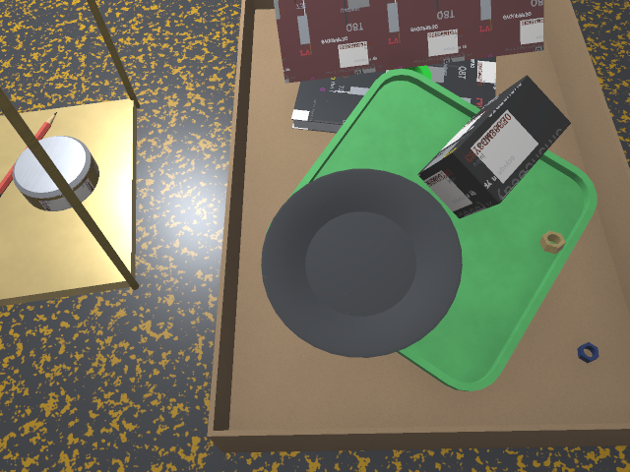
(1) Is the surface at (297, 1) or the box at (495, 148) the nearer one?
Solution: box at (495, 148)
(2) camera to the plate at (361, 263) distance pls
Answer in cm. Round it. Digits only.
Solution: 54
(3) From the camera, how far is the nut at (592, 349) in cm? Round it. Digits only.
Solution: 55
